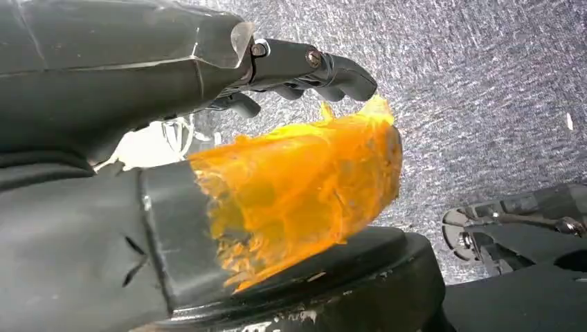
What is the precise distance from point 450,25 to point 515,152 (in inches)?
8.63

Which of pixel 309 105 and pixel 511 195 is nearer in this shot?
pixel 511 195

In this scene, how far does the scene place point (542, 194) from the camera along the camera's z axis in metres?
0.40

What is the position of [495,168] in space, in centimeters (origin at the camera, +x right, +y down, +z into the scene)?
(29.4, 0.1, 43.9)

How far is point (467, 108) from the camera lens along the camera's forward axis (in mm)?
458

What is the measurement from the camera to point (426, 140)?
1.660 feet

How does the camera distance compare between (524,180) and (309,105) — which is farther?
(309,105)

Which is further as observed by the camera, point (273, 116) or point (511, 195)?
point (273, 116)

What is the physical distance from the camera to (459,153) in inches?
18.54

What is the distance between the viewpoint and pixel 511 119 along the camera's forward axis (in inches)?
16.58

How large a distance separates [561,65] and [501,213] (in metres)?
0.21

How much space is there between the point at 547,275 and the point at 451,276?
39.8cm

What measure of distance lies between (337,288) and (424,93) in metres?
0.50

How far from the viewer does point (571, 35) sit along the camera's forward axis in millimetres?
374

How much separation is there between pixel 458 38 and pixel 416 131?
156 millimetres

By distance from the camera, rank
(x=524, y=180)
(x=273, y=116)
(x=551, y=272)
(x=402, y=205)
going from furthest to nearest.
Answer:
1. (x=273, y=116)
2. (x=402, y=205)
3. (x=524, y=180)
4. (x=551, y=272)

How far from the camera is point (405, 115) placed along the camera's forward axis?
52.7 centimetres

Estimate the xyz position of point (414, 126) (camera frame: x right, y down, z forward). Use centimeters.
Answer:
(20.2, -7.1, 51.8)

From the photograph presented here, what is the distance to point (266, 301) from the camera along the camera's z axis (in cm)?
7.0

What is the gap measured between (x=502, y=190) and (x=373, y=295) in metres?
0.46

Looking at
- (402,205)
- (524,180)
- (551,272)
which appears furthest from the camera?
(402,205)

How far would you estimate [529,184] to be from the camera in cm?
41.2

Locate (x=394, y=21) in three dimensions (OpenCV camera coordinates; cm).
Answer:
(17.1, -26.1, 52.7)
